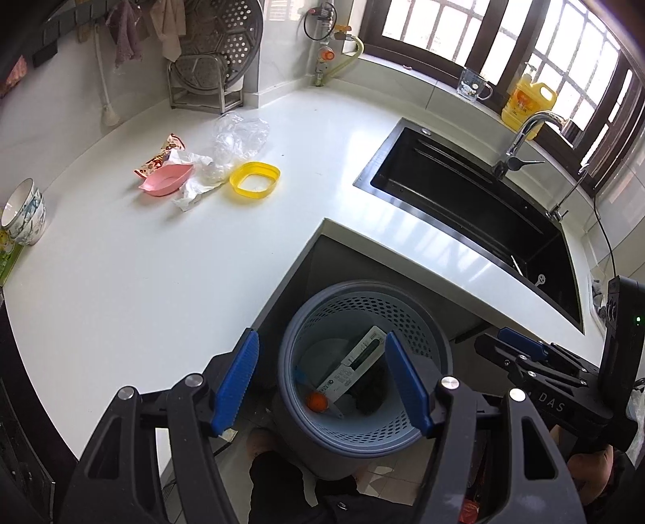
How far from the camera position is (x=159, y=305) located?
24.3cm

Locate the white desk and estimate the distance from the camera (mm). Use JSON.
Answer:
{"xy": [121, 282], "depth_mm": 246}

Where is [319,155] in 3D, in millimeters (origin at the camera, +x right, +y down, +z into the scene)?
(-6, -217, 433)

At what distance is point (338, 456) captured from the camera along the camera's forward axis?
1.395ft

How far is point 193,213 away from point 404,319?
38.6 centimetres

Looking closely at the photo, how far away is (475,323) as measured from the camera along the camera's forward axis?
401 mm

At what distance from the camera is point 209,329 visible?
243 millimetres

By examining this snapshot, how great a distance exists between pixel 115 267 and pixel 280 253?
0.24 metres

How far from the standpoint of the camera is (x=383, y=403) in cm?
45.0

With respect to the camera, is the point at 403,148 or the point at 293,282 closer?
the point at 293,282

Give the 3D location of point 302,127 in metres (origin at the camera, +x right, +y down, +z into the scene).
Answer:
(-0.044, -0.319, 0.486)

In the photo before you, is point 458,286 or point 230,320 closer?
point 230,320

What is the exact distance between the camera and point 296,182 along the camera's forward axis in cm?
38.1

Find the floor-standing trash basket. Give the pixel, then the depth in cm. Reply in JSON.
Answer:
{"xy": [365, 437], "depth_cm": 32.2}

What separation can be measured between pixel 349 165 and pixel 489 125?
21.67 inches

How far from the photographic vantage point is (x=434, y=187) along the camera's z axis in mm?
689

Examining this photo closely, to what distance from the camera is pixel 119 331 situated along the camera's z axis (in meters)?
0.21

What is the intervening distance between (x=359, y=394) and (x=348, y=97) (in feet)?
2.77

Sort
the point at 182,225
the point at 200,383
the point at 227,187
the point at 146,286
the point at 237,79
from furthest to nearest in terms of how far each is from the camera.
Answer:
the point at 237,79 → the point at 227,187 → the point at 182,225 → the point at 146,286 → the point at 200,383
